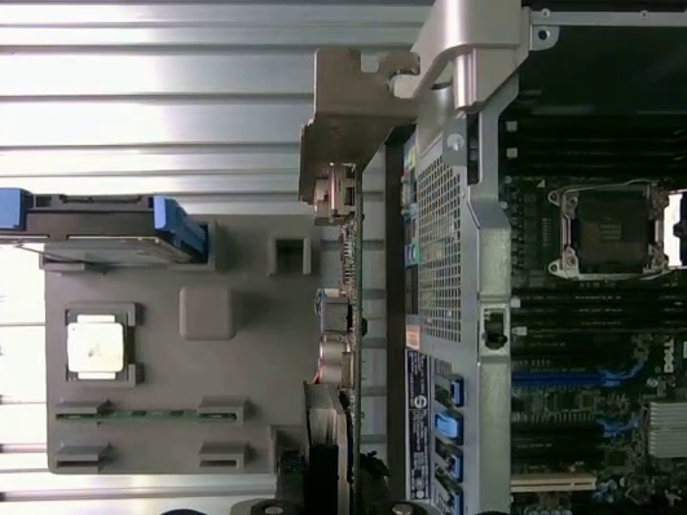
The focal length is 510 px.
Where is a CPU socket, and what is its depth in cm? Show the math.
Position in the image: (610, 223)
Edges: (560, 230), (663, 230)
Size in pixels = 663 - 560 = 103 px
Actual size: about 8.1 cm
Distance = focal length * actual size / size in pixels = 510 * 8.1 / 103 = 40.1 cm
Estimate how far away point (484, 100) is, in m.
0.251
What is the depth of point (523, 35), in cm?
24.9
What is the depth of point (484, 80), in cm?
25.0
